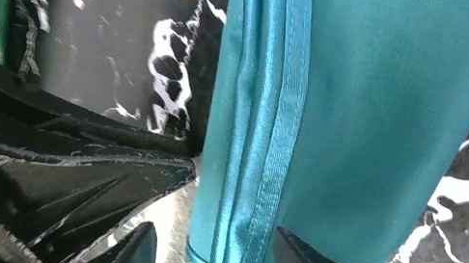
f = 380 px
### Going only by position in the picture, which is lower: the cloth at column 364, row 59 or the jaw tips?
the jaw tips

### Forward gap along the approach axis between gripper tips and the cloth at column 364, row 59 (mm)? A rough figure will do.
27 mm

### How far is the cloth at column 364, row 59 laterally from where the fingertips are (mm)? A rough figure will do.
right: 50 mm

